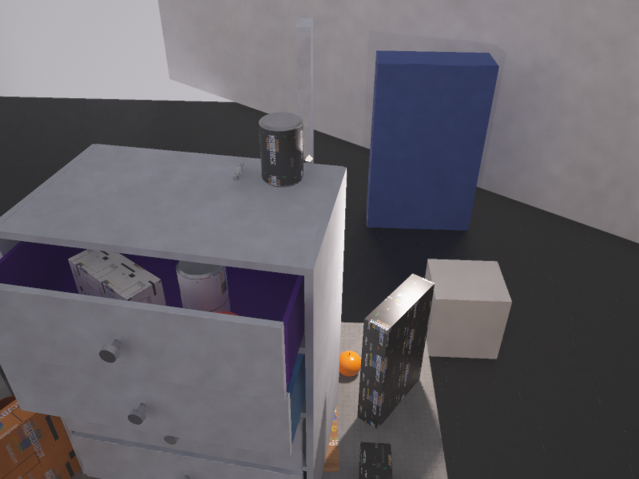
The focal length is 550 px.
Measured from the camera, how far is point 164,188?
3.107 feet

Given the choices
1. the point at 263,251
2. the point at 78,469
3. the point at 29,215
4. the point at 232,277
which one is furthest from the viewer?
the point at 78,469

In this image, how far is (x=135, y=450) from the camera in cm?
108.2

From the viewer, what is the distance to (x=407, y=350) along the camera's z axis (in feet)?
4.127

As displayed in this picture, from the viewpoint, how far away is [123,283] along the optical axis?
0.830 metres

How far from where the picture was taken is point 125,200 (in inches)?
35.84

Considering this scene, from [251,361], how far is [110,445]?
21.36 inches

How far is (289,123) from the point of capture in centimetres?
90.4

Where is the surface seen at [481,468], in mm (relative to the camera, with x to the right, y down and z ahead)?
(646, 914, 2198)

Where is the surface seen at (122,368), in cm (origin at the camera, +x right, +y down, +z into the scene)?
(-28.3, 18.5, 79.1)

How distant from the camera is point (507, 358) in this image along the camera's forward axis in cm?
268.9

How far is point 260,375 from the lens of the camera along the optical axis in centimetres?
74.3

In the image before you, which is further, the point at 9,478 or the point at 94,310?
the point at 9,478

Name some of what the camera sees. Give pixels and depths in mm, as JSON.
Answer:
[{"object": "can", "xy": [203, 287], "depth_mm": 824}, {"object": "box", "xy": [393, 349], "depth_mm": 1179}]

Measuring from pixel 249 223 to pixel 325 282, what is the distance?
0.158 meters

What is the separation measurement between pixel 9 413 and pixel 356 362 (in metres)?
0.770

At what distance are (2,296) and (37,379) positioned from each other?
0.635ft

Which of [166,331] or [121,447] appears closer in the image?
[166,331]
